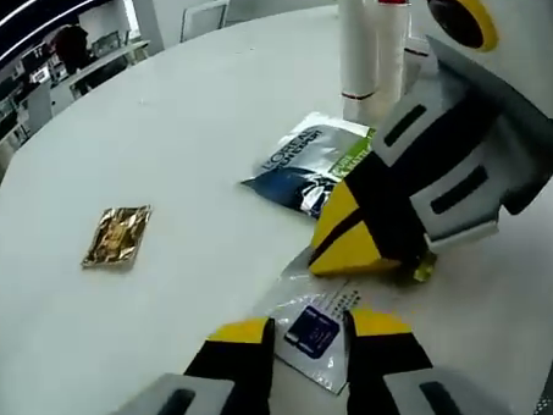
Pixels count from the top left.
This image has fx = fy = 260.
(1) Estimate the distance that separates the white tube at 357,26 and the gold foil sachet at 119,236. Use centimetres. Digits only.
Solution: 26
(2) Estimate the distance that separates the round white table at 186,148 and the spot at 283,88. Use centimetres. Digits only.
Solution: 15
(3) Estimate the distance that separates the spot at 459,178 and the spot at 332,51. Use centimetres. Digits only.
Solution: 44
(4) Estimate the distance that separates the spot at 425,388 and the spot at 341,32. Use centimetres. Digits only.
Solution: 23
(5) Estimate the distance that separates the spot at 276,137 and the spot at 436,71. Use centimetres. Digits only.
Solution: 16
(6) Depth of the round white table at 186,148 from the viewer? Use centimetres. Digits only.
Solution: 26
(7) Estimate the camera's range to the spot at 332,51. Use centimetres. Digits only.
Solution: 42
